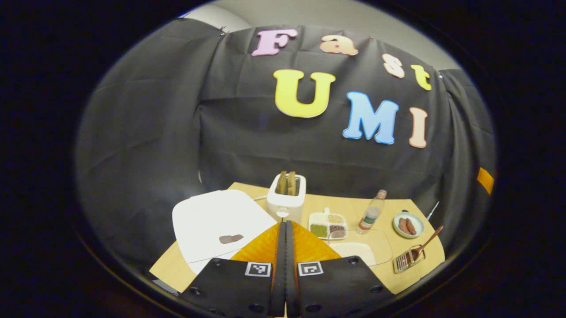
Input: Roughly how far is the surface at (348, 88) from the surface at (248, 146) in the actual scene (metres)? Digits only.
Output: 0.735
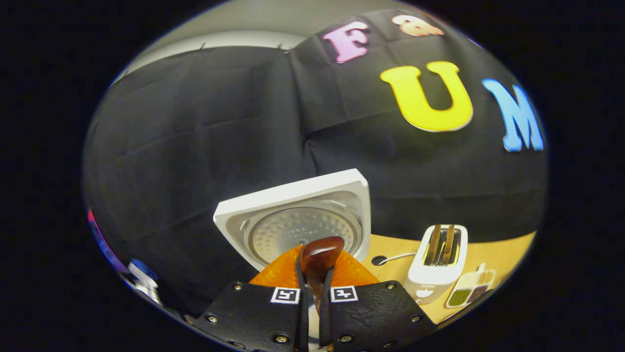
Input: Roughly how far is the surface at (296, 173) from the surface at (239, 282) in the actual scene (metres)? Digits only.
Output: 0.727
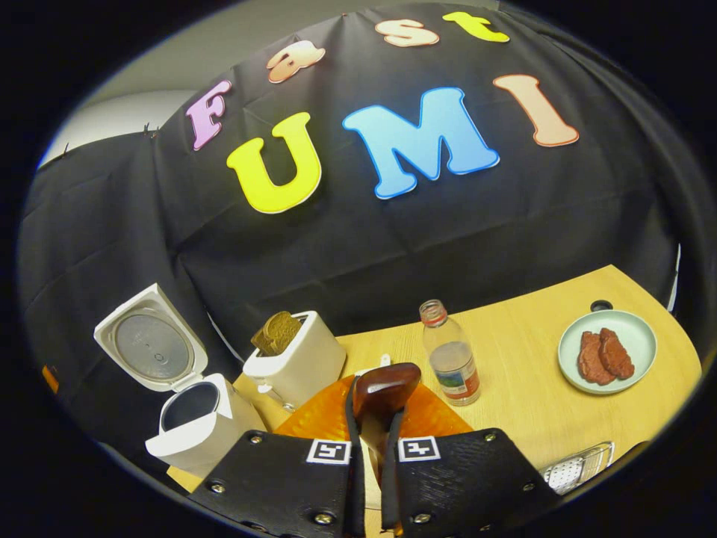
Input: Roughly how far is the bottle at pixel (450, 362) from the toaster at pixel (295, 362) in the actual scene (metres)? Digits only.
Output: 0.284
